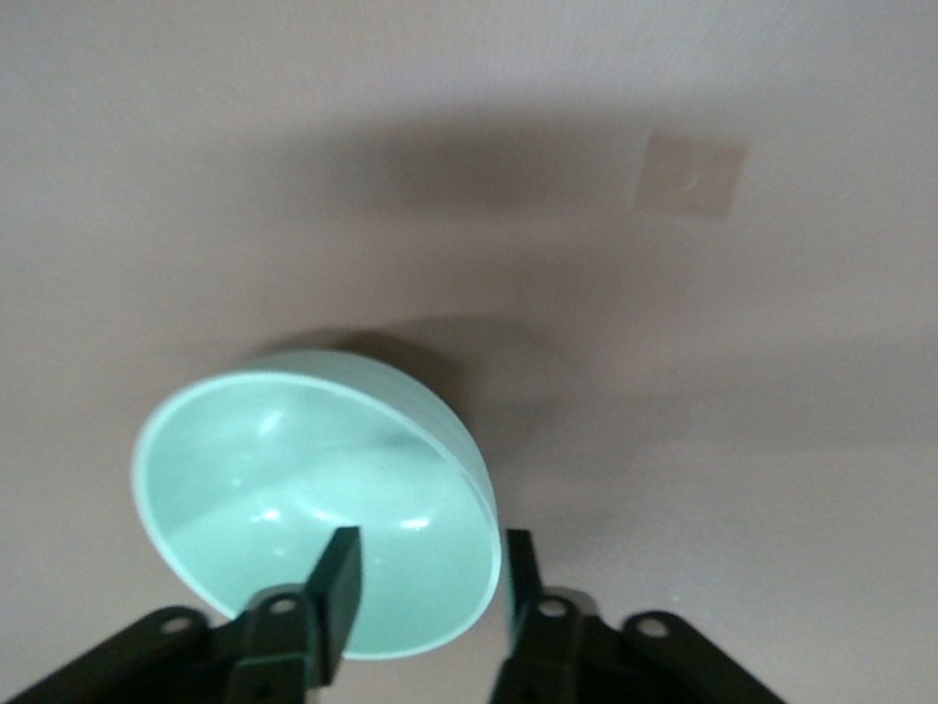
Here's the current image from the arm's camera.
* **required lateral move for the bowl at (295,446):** left
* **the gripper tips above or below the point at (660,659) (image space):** above
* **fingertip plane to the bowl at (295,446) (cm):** 7
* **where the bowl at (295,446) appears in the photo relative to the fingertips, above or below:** above
